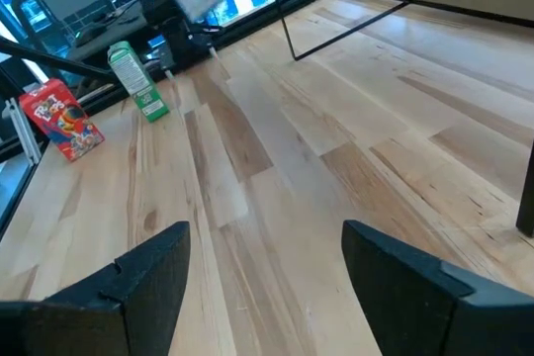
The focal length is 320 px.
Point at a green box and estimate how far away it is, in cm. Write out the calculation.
Position in the image: (127, 65)
Opposite edges: (126, 88), (148, 73)
Apparent size = sqrt((148 - 126)^2 + (88 - 73)^2) = 27 px
True size: about 4.4 cm
Depth = focal length * true size / apparent size = 320 * 4.4 / 27 = 52.1 cm
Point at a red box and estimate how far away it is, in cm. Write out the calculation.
Position in the image: (49, 104)
Opposite edges: (38, 89), (84, 152)
Apparent size = sqrt((84 - 38)^2 + (152 - 89)^2) = 78 px
True size: about 12.5 cm
Depth = focal length * true size / apparent size = 320 * 12.5 / 78 = 51.3 cm
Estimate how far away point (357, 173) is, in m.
0.299
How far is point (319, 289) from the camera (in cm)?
23.4
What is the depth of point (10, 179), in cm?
63.5
